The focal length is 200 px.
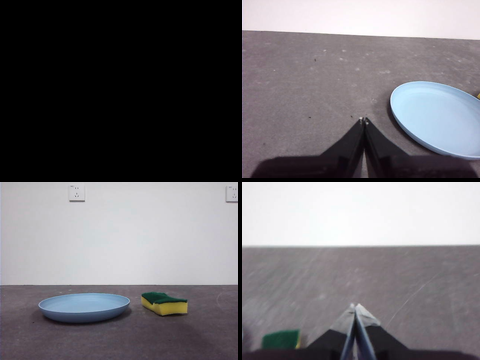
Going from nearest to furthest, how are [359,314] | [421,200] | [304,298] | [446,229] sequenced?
1. [359,314]
2. [304,298]
3. [421,200]
4. [446,229]

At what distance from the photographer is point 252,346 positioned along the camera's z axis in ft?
1.311

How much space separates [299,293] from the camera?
1.815ft

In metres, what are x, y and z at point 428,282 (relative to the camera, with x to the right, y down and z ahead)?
(0.193, 0.033, 0.581)

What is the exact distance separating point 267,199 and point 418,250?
60.9 cm

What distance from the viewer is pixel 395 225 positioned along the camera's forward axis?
782mm

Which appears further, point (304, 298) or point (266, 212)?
point (266, 212)

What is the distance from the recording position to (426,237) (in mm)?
797

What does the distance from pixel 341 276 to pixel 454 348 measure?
0.366 meters

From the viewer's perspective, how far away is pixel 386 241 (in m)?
0.817

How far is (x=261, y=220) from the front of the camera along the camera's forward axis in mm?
803

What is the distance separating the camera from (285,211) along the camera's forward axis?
0.780m

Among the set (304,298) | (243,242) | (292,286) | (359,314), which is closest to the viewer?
(359,314)

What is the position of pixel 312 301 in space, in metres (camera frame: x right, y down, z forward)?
(-0.127, 0.081, 0.520)

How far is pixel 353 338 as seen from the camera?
120 mm

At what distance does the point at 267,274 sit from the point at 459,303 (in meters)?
0.571

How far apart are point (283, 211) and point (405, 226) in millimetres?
481

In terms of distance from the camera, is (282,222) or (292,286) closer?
(292,286)

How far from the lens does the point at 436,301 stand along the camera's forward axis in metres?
0.503

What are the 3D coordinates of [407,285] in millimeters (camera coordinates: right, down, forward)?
(131, 41, 571)

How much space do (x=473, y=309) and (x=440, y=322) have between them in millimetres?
96

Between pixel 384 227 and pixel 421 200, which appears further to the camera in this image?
pixel 384 227

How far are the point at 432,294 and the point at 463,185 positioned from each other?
422 millimetres
